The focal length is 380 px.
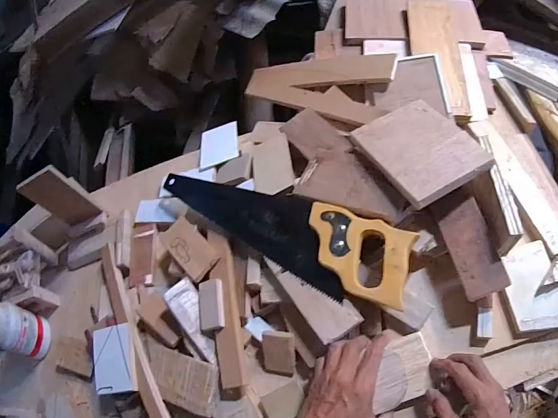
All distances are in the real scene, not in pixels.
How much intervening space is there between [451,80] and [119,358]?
68.7 centimetres

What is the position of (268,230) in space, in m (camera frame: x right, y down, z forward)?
(-0.014, 0.027, 0.505)

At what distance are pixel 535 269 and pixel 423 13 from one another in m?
0.555

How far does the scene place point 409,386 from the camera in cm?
39.6

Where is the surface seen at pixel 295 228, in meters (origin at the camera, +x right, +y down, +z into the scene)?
(0.021, 0.024, 0.486)

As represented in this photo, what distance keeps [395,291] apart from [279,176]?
0.773ft

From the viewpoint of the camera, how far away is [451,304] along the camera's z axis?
446 mm

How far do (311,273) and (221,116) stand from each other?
757 mm

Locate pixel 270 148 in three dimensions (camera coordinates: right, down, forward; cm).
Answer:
(-1.6, -9.4, 60.3)

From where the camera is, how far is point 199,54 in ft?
2.857

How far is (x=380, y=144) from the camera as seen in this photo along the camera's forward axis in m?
0.485

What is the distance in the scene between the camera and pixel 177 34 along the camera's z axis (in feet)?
2.708

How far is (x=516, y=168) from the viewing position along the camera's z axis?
503 mm

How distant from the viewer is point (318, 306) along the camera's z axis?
444 millimetres

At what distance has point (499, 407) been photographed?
1.035ft

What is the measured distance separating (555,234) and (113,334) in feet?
2.130

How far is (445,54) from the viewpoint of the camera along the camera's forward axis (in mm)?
625

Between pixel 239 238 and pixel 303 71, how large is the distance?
1.165ft
